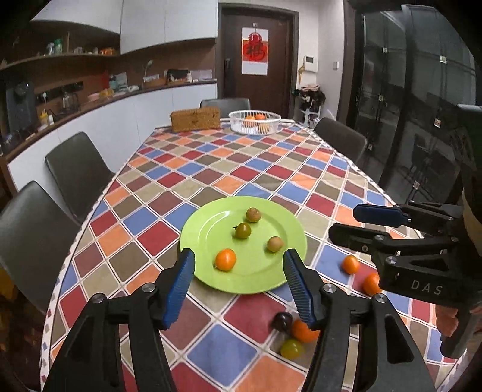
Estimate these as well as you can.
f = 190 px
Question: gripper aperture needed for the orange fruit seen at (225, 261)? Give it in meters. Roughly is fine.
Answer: 0.03

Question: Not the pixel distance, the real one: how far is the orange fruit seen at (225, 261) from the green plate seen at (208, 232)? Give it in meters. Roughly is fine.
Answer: 0.09

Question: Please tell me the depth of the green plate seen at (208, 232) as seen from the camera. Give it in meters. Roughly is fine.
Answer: 0.34

